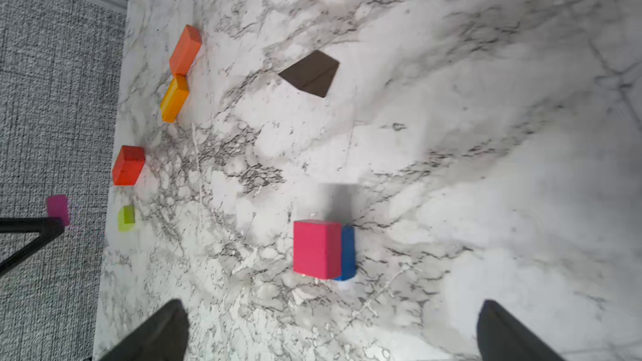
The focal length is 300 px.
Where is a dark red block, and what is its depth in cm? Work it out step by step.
Pixel: (130, 157)
Opposite edges: (121, 185), (135, 146)
Size in pixels = √((135 - 121)² + (185 - 146)²) = 41 px
Actual size ≈ 6.7 cm
Depth = focal length × actual size / size in pixels = 300 × 6.7 / 41 = 49.0 cm
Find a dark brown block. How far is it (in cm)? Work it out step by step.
Pixel: (311, 74)
Opposite edges: (294, 63), (332, 80)
Size in pixels = √((332 - 294)² + (80 - 63)²) = 42 px
Actual size ≈ 3.2 cm
Depth = focal length × actual size / size in pixels = 300 × 3.2 / 42 = 22.9 cm
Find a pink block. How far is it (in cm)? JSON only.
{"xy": [57, 202], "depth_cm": 30.0}
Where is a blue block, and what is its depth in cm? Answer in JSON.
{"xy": [350, 265], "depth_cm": 19.2}
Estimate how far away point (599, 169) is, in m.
0.12
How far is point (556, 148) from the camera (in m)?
0.13
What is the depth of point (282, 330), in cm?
23.7
